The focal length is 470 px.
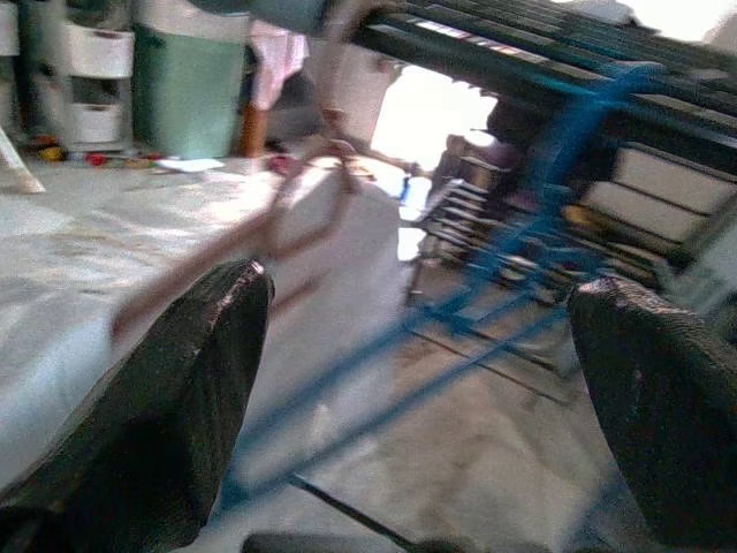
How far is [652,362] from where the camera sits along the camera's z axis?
0.074m

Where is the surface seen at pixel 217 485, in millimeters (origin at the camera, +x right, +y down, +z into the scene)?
(-25, 36, 79)

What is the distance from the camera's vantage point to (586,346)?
0.314 ft

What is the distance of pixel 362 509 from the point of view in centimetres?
89.2

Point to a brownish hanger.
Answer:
[311, 196]

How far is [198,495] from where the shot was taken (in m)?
0.070

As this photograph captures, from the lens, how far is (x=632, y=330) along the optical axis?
0.079m

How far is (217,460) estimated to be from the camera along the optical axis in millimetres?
76

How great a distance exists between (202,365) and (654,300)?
0.076m

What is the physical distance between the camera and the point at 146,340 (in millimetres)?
70

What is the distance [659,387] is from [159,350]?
0.075m

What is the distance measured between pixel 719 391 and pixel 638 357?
1.6 centimetres

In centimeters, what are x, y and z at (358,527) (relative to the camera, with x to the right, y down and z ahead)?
(-1.2, 46.9, 86.3)

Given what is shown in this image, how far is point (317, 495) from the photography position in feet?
2.915
